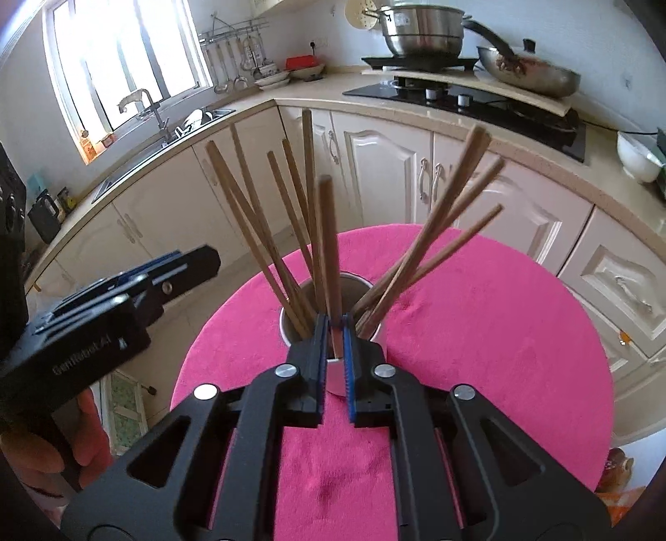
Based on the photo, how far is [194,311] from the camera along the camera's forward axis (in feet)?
3.993

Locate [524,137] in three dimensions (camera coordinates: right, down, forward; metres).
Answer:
(0.395, -0.250, 0.382)

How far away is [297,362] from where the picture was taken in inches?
3.51

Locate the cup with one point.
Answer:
(333, 374)

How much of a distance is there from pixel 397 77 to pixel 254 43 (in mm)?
1114

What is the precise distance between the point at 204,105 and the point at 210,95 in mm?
73

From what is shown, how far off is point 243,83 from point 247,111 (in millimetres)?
582

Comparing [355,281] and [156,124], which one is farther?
[156,124]

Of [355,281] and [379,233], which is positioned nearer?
[355,281]

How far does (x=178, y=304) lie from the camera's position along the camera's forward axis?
1201 mm

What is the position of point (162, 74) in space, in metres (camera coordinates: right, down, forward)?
(-1.048, -1.111, 0.992)

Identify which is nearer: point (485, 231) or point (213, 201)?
point (485, 231)

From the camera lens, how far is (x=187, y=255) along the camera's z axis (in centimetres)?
11.2

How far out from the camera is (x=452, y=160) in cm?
52.3

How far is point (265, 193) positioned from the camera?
48.48 inches

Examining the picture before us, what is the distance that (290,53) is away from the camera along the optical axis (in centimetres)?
130.1

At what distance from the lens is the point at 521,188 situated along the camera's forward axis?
41.2 cm

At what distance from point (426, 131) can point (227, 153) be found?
0.838 m
